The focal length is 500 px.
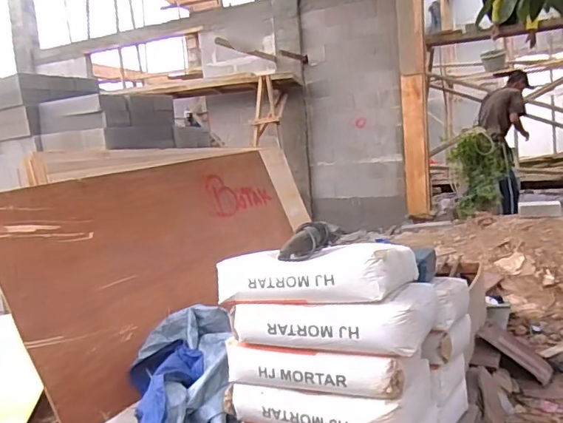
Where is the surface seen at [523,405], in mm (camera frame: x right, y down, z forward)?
(954, 764, 1962)

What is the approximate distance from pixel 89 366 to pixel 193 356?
519 millimetres

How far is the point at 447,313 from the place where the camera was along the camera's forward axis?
151.3cm

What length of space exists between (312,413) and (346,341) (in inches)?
8.99

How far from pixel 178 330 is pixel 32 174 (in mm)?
973

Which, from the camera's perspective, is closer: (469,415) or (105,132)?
(469,415)

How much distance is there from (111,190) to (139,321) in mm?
657

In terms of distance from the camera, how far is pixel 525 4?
182.5 cm

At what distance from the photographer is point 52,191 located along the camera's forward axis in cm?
219.6

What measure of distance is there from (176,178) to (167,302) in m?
0.696

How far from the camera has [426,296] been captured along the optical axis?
4.360 feet

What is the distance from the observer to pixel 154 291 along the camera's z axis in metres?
2.559

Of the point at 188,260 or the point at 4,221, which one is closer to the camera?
the point at 4,221

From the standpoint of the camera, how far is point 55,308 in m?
2.127

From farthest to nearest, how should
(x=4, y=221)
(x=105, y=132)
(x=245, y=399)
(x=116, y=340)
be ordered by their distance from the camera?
1. (x=105, y=132)
2. (x=116, y=340)
3. (x=4, y=221)
4. (x=245, y=399)

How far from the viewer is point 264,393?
55.31 inches

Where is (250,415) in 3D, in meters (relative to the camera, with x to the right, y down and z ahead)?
(-0.090, 0.583, 1.427)

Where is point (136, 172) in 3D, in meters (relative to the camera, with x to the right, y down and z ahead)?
(-0.749, -0.200, 2.569)

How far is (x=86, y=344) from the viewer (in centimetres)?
221.0

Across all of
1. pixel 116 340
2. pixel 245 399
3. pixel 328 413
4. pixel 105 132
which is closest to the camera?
pixel 328 413

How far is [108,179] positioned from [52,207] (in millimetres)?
313

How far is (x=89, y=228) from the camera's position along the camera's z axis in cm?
232.8
